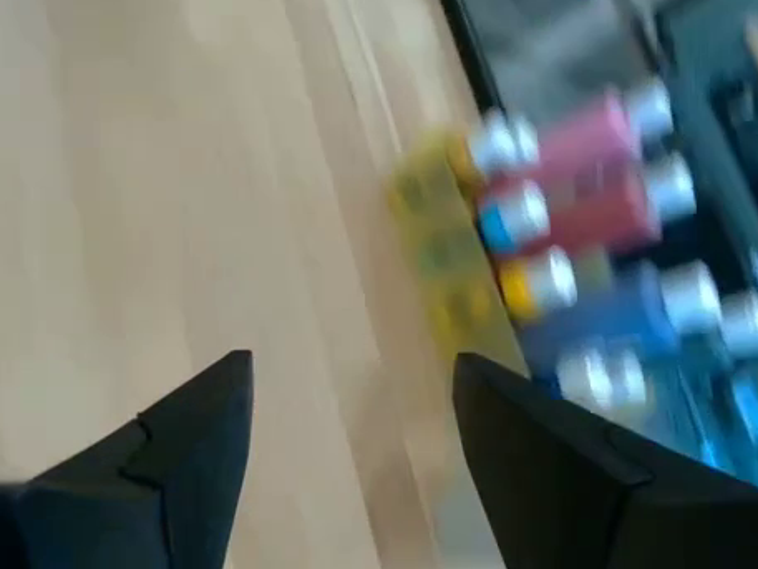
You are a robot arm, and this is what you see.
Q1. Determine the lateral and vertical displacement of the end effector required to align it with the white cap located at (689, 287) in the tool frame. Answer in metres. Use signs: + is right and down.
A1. [0.224, 0.063]

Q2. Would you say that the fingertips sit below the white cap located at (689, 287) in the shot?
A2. yes

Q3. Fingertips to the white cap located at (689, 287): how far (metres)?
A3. 0.316

